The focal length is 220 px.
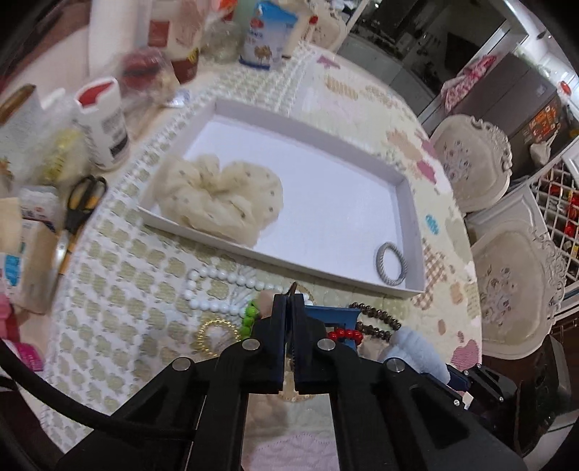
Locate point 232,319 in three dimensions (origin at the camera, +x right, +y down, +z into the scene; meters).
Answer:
(-0.052, 0.069, 0.190)

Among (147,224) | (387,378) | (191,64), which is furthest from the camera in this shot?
(191,64)

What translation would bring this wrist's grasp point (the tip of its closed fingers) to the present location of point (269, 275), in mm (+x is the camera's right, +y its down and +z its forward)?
(-20, -3, 89)

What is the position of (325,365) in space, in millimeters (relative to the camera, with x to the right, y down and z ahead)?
(13, 44, 72)

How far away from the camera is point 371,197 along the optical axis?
1.049 feet

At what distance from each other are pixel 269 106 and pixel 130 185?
0.263 meters

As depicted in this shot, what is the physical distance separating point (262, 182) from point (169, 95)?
23.1 centimetres

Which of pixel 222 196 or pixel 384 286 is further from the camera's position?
pixel 384 286

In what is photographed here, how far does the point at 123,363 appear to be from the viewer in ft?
0.443

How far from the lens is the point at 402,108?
612mm

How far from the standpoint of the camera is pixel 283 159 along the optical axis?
0.286m

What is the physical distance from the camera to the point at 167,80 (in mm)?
225

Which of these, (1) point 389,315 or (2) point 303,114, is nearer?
(1) point 389,315

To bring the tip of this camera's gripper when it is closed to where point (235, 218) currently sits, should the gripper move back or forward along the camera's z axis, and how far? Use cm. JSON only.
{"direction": "forward", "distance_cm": 5.9}

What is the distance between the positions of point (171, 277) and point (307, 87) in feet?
1.558

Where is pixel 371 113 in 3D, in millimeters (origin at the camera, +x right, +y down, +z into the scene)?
(211, -333, 473)

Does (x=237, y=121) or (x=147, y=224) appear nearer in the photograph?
(x=147, y=224)

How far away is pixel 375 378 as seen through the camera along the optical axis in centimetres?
6.4

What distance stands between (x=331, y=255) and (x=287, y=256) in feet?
0.177

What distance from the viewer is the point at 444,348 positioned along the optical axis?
10.32 inches

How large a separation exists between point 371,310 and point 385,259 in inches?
3.08

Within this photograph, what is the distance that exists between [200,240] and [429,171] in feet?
1.777

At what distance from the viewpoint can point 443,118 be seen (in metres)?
1.410

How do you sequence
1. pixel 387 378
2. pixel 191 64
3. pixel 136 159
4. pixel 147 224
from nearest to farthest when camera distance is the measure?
pixel 387 378
pixel 147 224
pixel 136 159
pixel 191 64

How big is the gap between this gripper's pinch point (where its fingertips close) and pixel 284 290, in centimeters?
8.7

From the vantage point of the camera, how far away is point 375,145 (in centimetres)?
40.2

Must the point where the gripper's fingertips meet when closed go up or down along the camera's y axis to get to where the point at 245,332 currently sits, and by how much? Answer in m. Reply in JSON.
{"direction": "down", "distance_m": 0.043}
